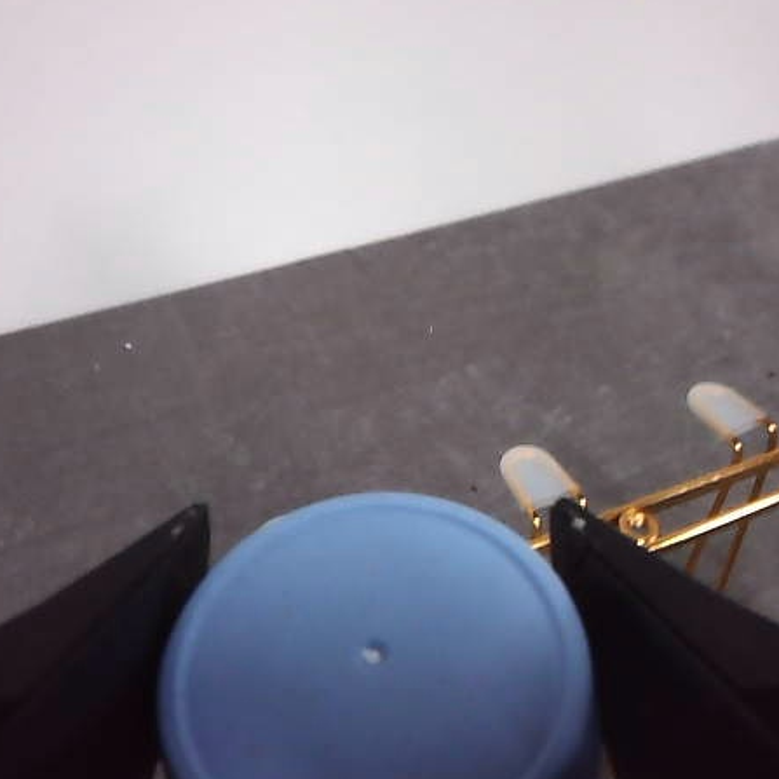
What is the fingertip distance to the upside-down blue cup near (375, 645)? Tell me briefly.
Answer: It measures 3.6 cm.
